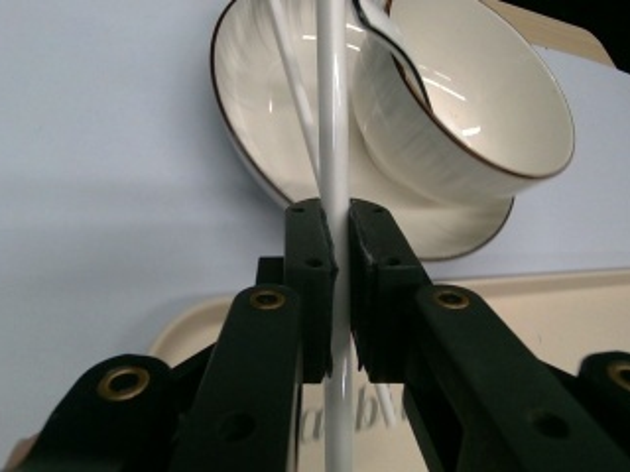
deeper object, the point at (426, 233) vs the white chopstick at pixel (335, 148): The point at (426, 233)
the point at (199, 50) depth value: 23.1 centimetres
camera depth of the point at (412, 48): 23.3 centimetres
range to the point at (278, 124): 22.2 centimetres
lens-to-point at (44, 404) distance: 13.7 centimetres
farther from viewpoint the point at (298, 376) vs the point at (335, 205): The point at (335, 205)
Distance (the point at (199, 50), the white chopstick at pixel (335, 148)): 16.4 centimetres
